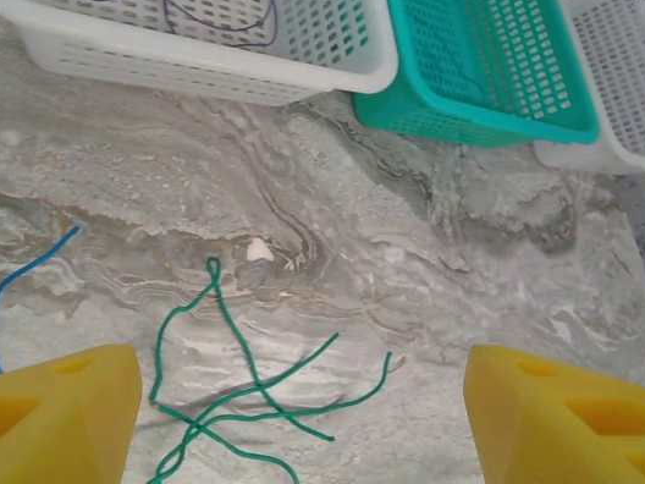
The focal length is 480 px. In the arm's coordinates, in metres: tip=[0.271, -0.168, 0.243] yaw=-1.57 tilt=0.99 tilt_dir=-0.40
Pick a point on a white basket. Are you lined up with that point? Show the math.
White basket: at (334, 43)
Going straight down, the gripper lands at: (97, 397)
Error right in the picture ~ 0.123 m
Error up in the picture ~ 0.257 m
Picture right, in the arm's axes = (cos(yaw), sin(yaw)) = (cos(-1.57), sin(-1.57)) = (0.001, -1.000)
Picture up, in the arm's axes = (-sin(yaw), cos(yaw)) = (1.000, 0.001)
Move = error right * picture right + error up * picture up = 0.123 * (0.001, -1.000) + 0.257 * (1.000, 0.001) = (0.257, -0.123) m
Target = tip + move = (0.271, -0.168) + (0.257, -0.123) = (0.528, -0.291) m
Distance to move = sqrt(0.257**2 + (-0.123)**2) = 0.285 m
Lined up (within 0.02 m)? 0.285 >= 0.02, so no
